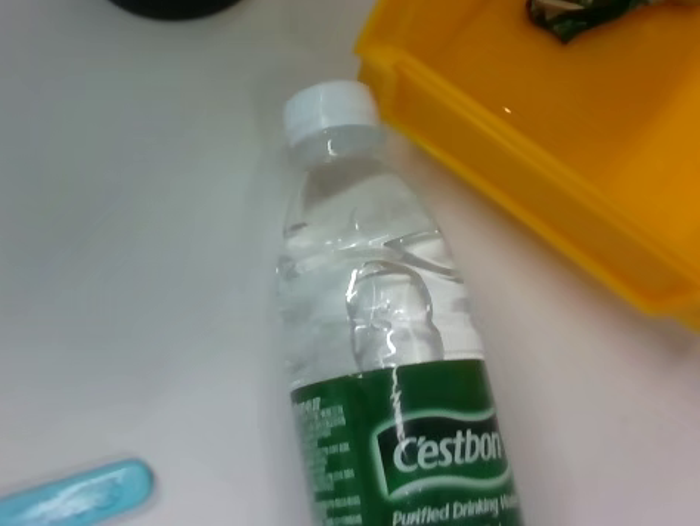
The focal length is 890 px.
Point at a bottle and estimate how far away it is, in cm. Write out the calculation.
Location: (389, 349)
Endpoints: (282, 334), (464, 295)
Size in the image = √((464 - 282)² + (334 - 295)²) = 186 px
Actual size ≈ 5.7 cm
Depth = focal length × actual size / size in the image = 890 × 5.7 / 186 = 27.3 cm
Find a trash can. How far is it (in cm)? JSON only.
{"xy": [582, 127], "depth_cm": 33.1}
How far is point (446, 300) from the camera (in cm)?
26.8
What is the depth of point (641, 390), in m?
0.30
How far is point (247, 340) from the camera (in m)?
0.31
